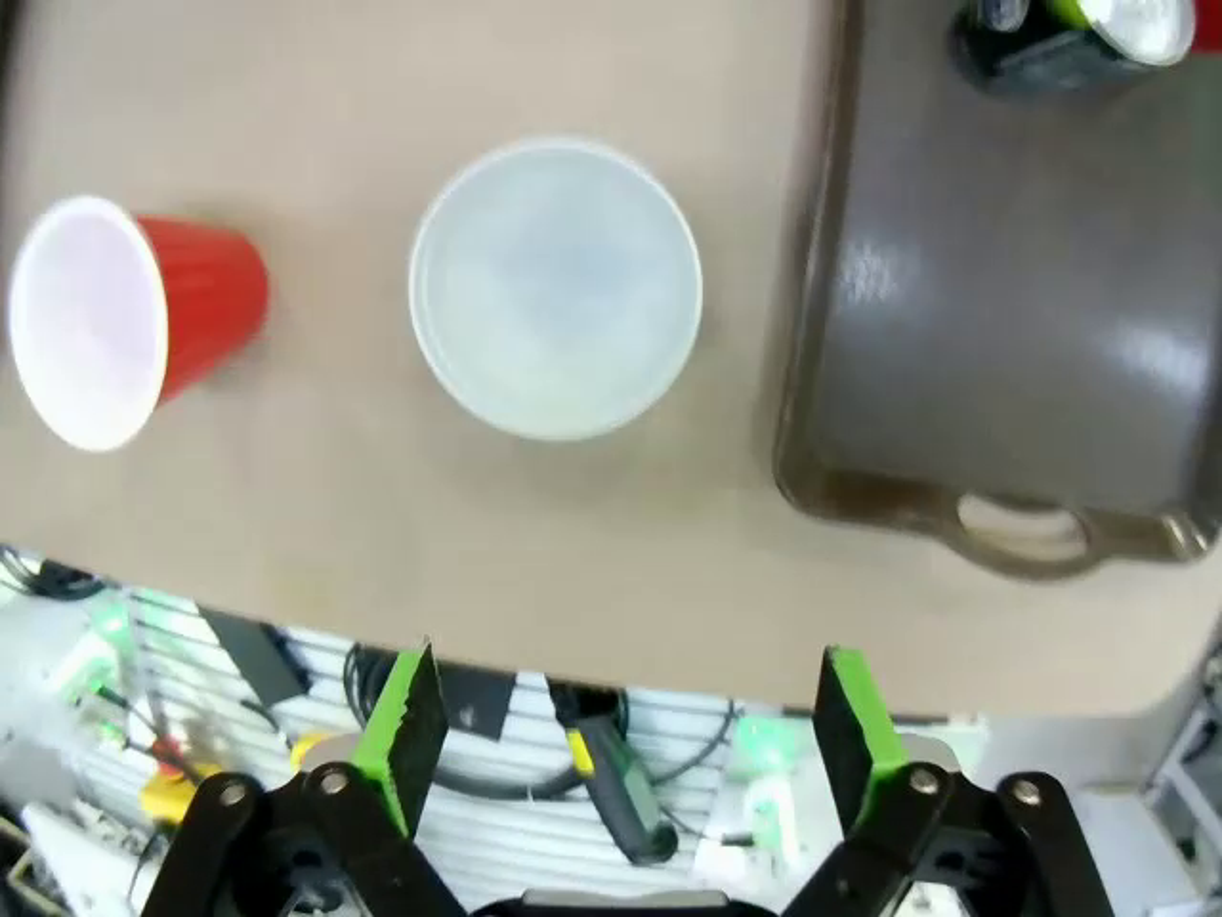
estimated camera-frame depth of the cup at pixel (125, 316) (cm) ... 21
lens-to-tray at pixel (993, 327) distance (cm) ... 29
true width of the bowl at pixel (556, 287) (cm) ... 11
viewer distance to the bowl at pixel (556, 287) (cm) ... 30
